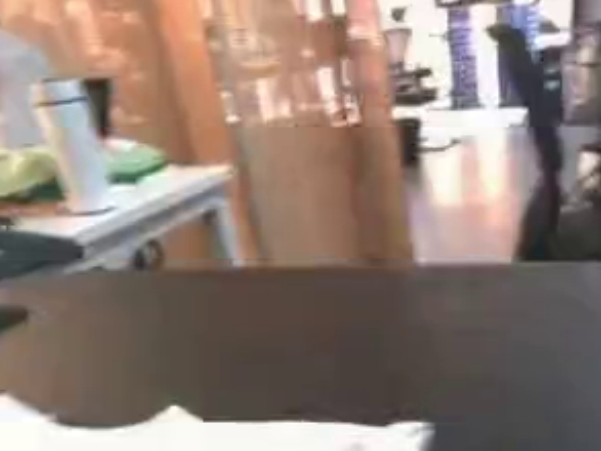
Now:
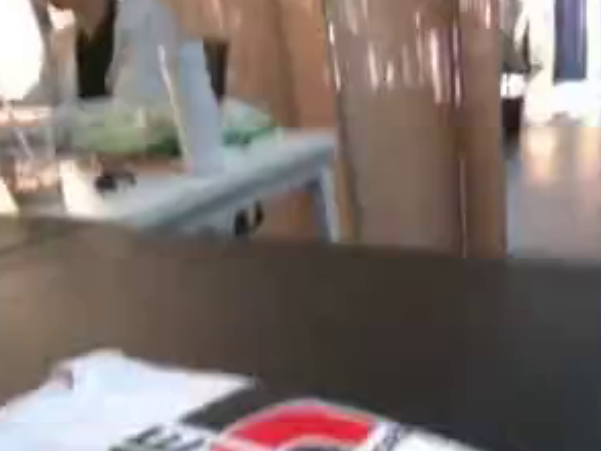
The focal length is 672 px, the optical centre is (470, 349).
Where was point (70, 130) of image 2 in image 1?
out of view
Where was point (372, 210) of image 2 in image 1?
[274, 235]
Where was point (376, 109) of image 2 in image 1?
[272, 139]
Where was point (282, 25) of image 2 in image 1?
[166, 62]
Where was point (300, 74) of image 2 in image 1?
[190, 110]
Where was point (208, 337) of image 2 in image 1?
[112, 367]
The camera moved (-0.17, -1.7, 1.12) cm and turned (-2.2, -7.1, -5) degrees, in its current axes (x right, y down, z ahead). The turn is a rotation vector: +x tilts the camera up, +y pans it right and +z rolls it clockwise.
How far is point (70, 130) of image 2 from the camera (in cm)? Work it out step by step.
In image 1: out of view, so can't triangulate
Estimated depth: about 109.9 cm
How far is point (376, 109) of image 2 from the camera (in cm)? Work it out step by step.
In image 1: (272, 139)
Lens distortion: small
Without the rotation = (272, 139) rotated by (2.2, 7.1, 5) degrees = (377, 104)
Disparity in y = 104 - 109 = -5 px, too small to triangulate
Estimated depth: about 234.1 cm
